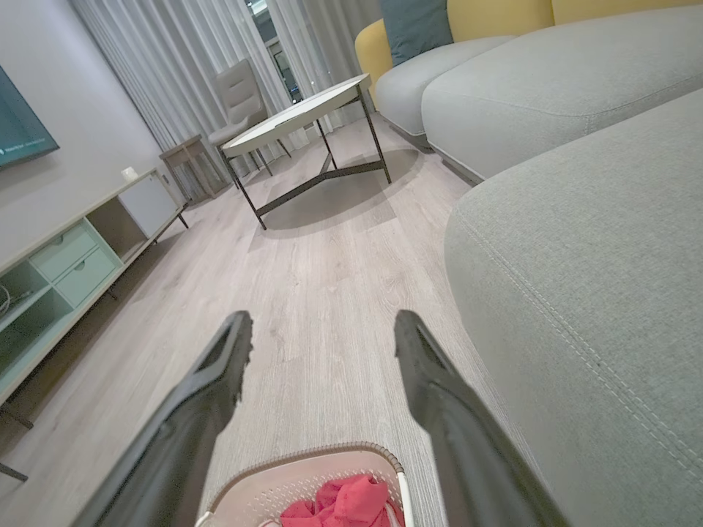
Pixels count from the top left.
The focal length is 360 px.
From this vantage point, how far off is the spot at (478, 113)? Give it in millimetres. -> The spot at (478, 113) sits about 1027 millimetres away.
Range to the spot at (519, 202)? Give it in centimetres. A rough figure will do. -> Around 45 centimetres.
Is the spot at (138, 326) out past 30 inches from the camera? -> Yes
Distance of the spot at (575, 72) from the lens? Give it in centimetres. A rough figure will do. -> 77 centimetres, roughly.
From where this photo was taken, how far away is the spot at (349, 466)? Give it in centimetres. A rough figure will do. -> Maybe 51 centimetres.
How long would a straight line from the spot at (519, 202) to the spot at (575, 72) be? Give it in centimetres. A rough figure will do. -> My estimate is 53 centimetres.
